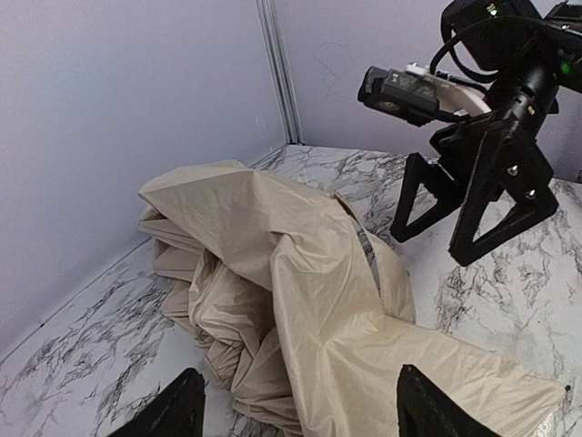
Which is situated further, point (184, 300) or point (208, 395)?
point (184, 300)

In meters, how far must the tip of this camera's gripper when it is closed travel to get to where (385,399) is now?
0.084

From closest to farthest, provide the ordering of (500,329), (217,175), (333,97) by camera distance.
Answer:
(217,175) < (500,329) < (333,97)

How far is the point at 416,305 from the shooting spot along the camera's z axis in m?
0.299

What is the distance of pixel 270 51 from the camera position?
71.0 cm

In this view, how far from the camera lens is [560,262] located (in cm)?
28.2

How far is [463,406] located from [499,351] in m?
0.140

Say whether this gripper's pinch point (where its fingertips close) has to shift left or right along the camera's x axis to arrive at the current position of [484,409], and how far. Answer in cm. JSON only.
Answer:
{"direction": "right", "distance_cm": 10.0}

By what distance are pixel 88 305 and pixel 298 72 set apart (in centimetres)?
70.2

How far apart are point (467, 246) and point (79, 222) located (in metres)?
0.554

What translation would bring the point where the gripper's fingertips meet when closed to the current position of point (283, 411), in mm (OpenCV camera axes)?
(-11, 85, 105)

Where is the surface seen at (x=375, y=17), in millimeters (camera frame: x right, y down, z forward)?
(167, -439, 538)

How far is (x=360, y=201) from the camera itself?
1.601 feet

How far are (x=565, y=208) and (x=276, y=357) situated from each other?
480 millimetres

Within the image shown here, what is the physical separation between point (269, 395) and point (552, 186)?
0.550 meters

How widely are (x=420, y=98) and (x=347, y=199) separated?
1.059 feet

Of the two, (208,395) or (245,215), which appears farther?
(208,395)

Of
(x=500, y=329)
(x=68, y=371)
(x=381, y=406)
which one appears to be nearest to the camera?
(x=381, y=406)

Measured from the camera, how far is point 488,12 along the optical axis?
153 mm

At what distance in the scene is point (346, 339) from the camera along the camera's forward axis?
19.1 cm

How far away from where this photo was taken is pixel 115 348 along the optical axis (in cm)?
31.9

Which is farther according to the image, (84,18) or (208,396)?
(84,18)

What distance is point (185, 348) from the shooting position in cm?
30.9

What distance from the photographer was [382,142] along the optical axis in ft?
2.307

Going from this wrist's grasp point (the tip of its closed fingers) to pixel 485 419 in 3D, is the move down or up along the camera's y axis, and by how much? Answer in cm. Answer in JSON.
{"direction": "down", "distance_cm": 5.0}

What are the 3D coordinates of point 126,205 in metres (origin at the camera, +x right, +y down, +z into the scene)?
(-0.317, -0.036, 0.512)

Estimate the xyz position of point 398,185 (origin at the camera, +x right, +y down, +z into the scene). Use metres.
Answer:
(0.177, -0.068, 0.509)
